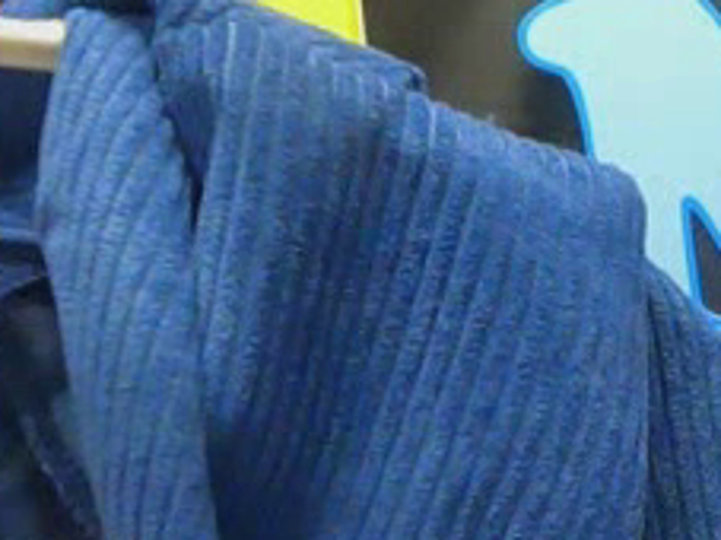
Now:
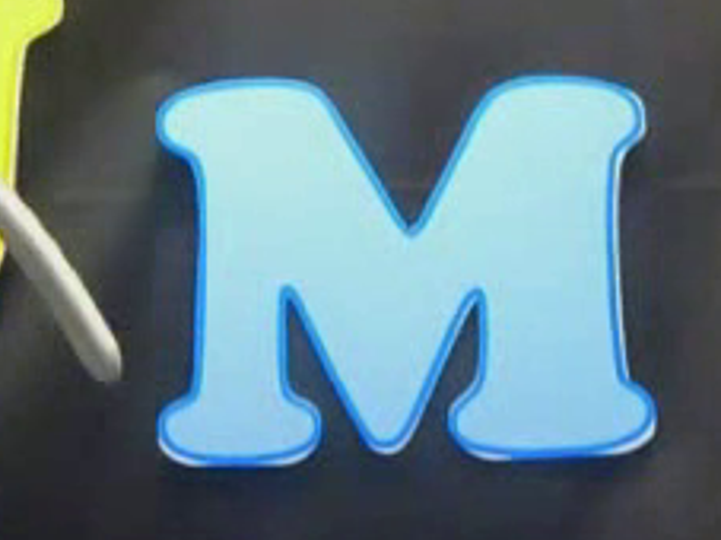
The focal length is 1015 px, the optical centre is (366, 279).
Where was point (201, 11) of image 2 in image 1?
out of view
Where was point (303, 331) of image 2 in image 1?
[711, 243]
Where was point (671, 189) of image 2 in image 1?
out of view
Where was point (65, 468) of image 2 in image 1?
hidden
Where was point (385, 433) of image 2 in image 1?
out of view
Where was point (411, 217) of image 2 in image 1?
out of view
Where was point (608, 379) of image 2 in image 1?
out of view
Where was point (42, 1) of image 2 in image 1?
out of view
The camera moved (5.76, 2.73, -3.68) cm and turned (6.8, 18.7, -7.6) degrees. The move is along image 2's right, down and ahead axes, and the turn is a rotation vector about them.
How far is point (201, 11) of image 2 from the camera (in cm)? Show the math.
In image 1: out of view, so can't triangulate
Estimated depth ~ 74.9 cm
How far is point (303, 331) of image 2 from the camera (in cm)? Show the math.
In image 1: (711, 243)
Lens distortion: too large to triangulate
Estimated depth ~ 73.0 cm
